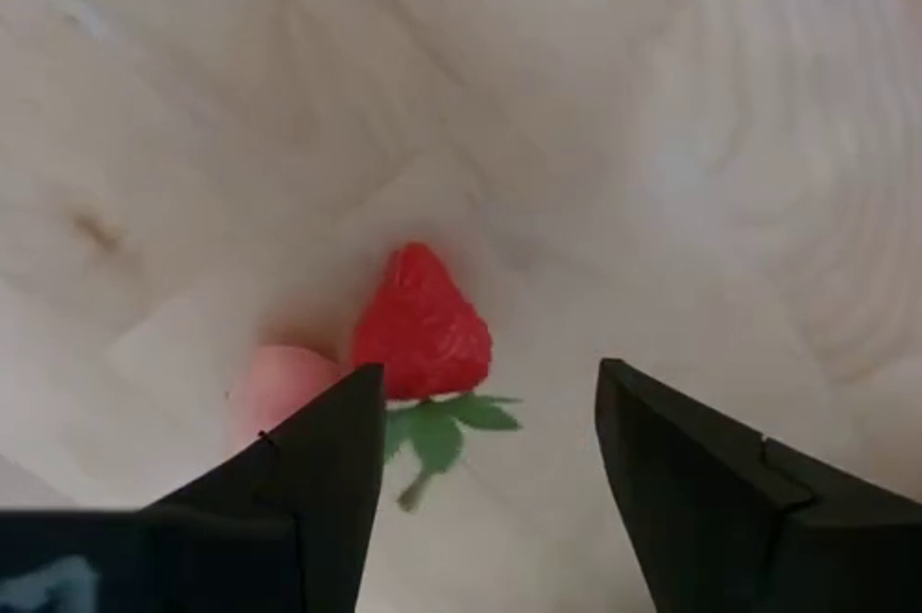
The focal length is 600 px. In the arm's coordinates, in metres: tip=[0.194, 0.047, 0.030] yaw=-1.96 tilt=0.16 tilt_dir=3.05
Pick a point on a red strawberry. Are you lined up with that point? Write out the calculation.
Red strawberry: at (422, 335)
Where the gripper would land: (469, 286)
Offset right in the picture ≈ -0.012 m
Offset up in the picture ≈ -0.006 m
Picture right, in the arm's axes = (cos(yaw), sin(yaw)) = (cos(-1.96), sin(-1.96)) = (-0.379, -0.925)
Picture up, in the arm's axes = (-sin(yaw), cos(yaw)) = (0.925, -0.379)
Move = offset right × picture right + offset up × picture up = -0.012 × (-0.379, -0.925) + (-0.006) × (0.925, -0.379) = (-0.001, 0.013) m
Goal = tip + move = (0.194, 0.047) + (-0.001, 0.013) = (0.193, 0.060) m
Distance to move = √((-0.001)² + 0.013²) = 0.013 m
Lined up (within 0.02 m)? 0.013 < 0.02, so yes
